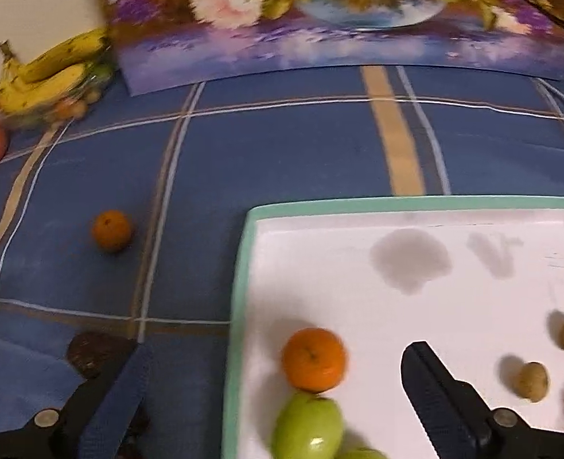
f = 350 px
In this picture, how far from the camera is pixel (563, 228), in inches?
9.1
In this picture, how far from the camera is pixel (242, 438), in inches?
7.2
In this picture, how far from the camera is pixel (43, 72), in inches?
14.8
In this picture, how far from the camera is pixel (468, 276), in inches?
8.8
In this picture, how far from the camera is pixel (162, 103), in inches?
15.1
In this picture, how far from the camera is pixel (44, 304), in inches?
10.1
